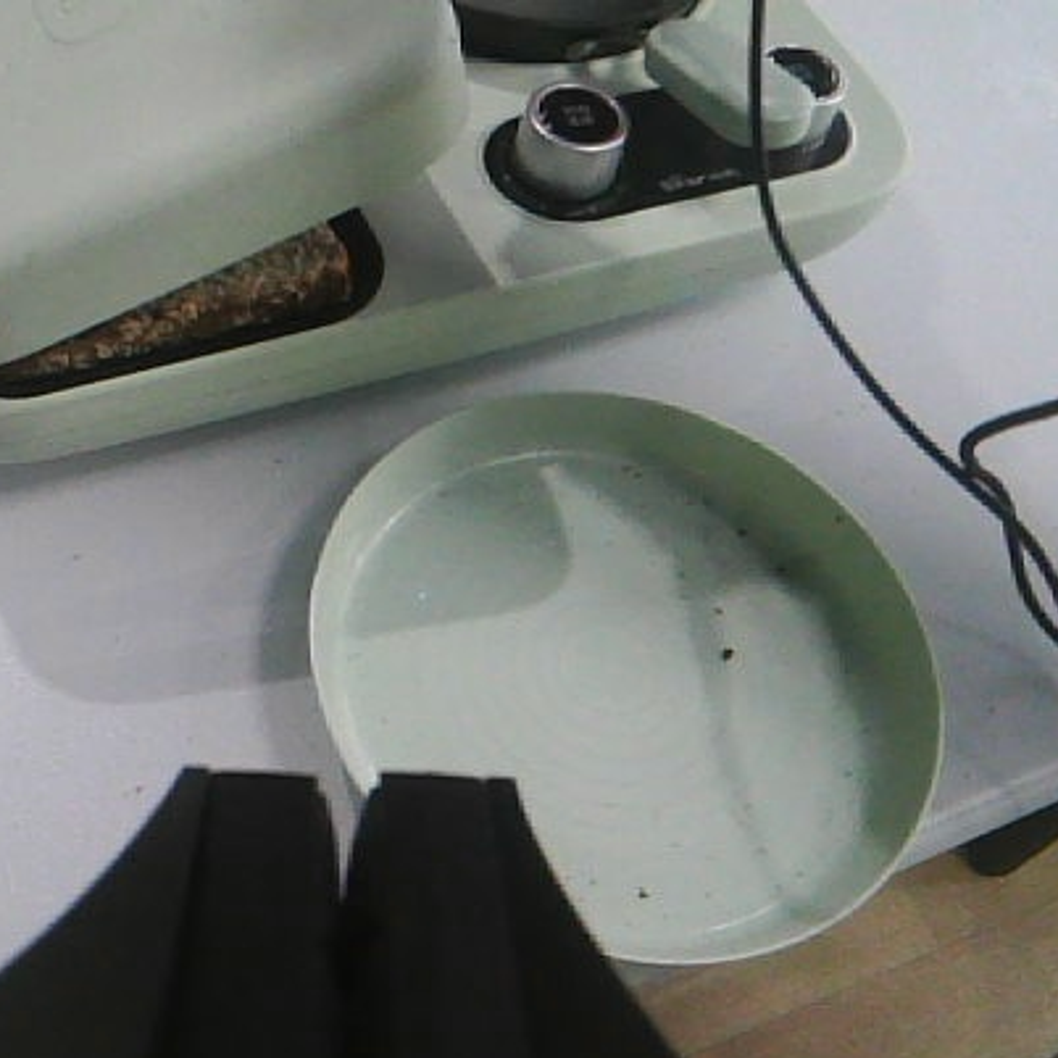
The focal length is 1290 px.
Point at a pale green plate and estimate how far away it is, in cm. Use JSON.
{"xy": [590, 598], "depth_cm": 39.4}
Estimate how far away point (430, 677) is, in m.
0.374
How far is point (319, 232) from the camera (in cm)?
36.7
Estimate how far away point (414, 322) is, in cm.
38.0
